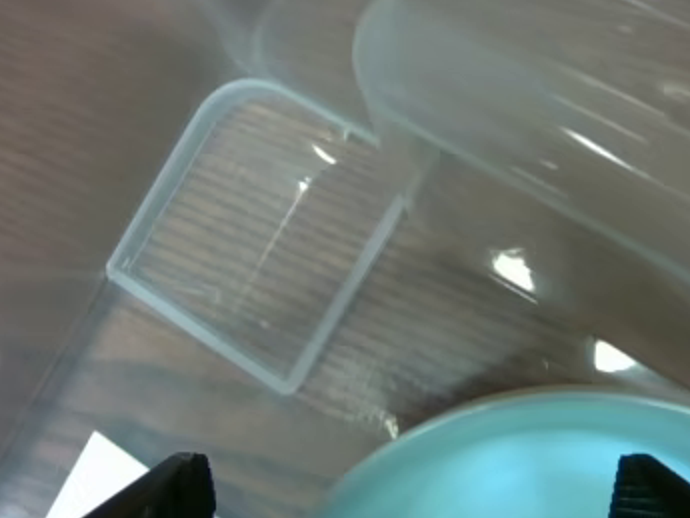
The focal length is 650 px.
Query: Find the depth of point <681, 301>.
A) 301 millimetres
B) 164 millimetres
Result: B
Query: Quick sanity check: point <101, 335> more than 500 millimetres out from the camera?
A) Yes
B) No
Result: B
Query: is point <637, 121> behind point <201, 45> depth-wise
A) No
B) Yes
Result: A
